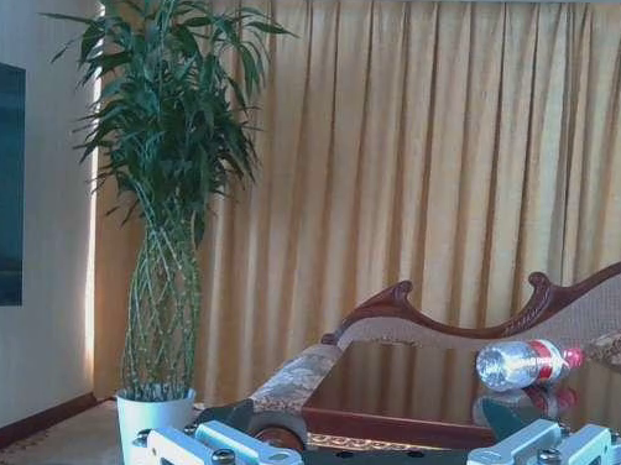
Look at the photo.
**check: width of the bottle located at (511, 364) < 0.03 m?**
no

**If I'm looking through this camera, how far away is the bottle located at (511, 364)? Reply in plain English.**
0.63 m or so.

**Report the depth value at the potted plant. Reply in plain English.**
Somewhere near 1.87 m.

